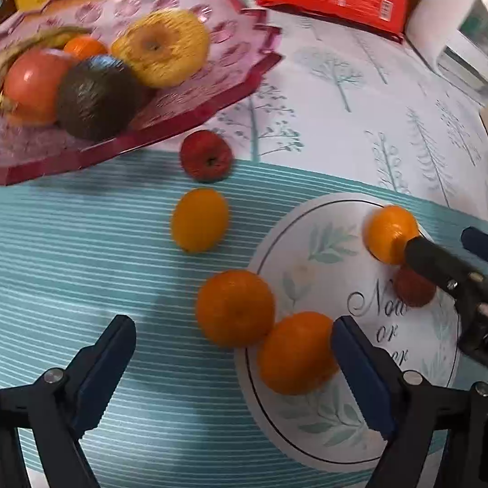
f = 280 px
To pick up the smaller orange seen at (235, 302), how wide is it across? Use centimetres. 3.8 cm.
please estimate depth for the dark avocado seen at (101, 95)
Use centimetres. 13.0 cm.
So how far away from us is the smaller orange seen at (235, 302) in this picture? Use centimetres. 12.7 cm.
